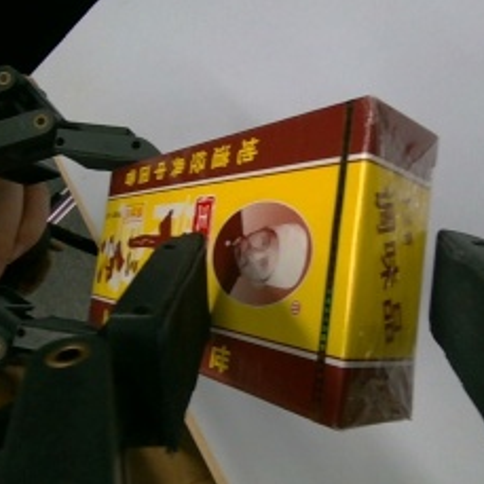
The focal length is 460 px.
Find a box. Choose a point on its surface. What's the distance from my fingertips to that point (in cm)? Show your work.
Where the fingertips would meet: at (318, 260), depth: about 11.2 cm
Box: at (303, 195), depth: about 9.4 cm
Ahead = object depth - fingertip depth = 9.4 - 11.2 = -1.8 cm
Right of the fingertips: about -0.5 cm
Down from the fingertips: about -1.4 cm
Distance = sqrt(ahead^2 + right^2 + down^2) = sqrt((-1.8)^2 + (-0.5)^2 + (-1.4)^2) = 2.3 cm
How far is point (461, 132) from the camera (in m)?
0.248
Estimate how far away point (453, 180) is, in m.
0.242
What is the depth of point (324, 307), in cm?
8.5
